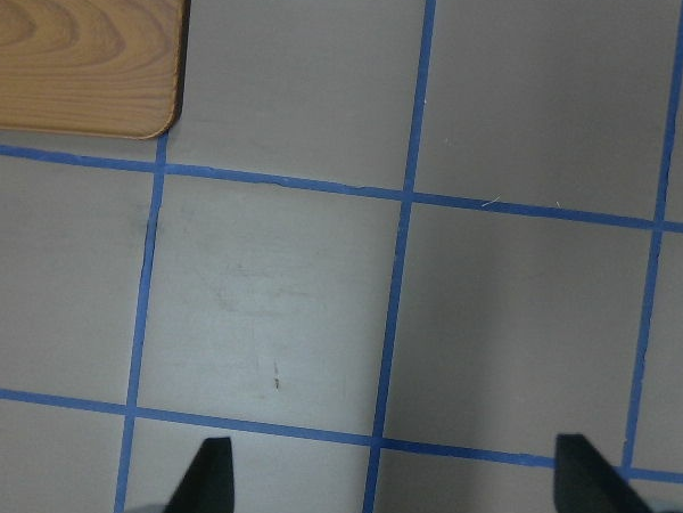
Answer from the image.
how far away is pixel (396,208) from the camera in this shot
1: 1.061 metres 2: 0.507 metres
2
Range to pixel (635,303)?
1: 0.880 metres 2: 0.500 metres 3: 0.284 metres
2
Estimate the camera's range to pixel (532,89).
1: 0.273 metres 2: 1.689 metres 3: 0.920 metres 4: 0.501 metres
4
What depth would a depth sensor at the camera report for pixel (435,504)?
1: 0.362 metres 2: 0.257 metres 3: 0.717 metres 4: 0.509 metres
4
What's the z-distance of pixel (297,128) from the camera?
1: 0.510 metres 2: 2.296 metres 3: 0.240 metres 4: 1.082 metres
1
From where this photo was taken, how far away is pixel (207,399)?
1: 0.516 metres 2: 0.259 metres
1
